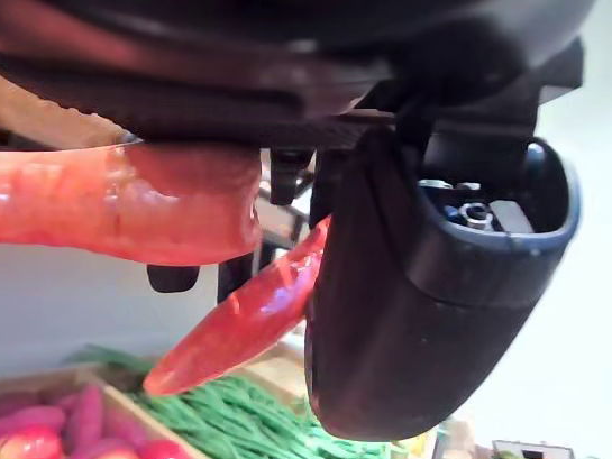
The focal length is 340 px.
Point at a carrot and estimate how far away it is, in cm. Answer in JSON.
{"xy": [171, 205], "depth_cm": 8.2}
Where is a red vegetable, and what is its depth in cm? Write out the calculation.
Pixel: (265, 308)
Endpoints: (230, 295), (270, 345)
Size in the image = √((270 - 230)² + (345 - 295)²) = 64 px
True size ≈ 2.2 cm
Depth = focal length × true size / size in the image = 340 × 2.2 / 64 = 11.7 cm
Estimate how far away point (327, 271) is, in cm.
6.8
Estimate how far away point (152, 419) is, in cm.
57.5
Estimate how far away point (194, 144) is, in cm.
8.5
